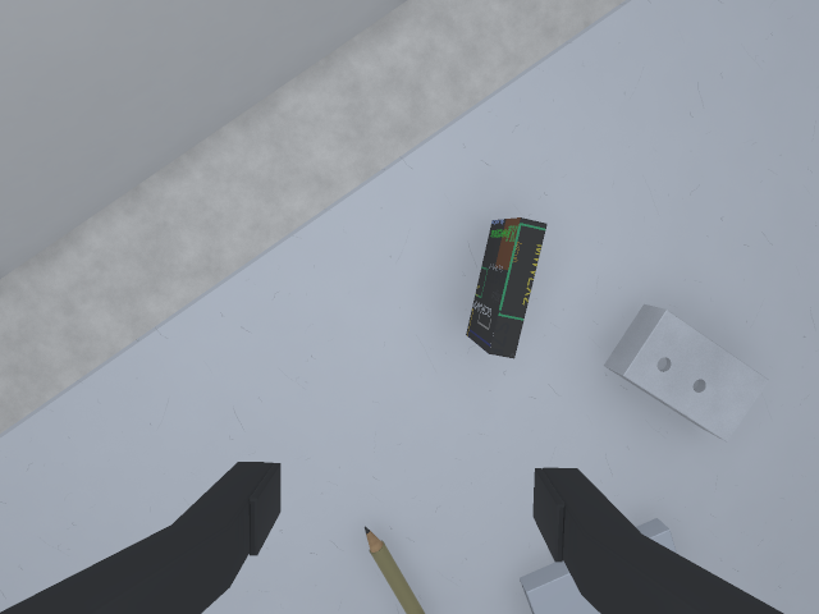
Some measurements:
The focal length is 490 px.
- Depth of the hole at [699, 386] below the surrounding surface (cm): 0.6
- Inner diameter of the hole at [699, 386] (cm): 0.8
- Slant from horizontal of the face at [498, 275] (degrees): 90
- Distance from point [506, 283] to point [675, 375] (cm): 12.6
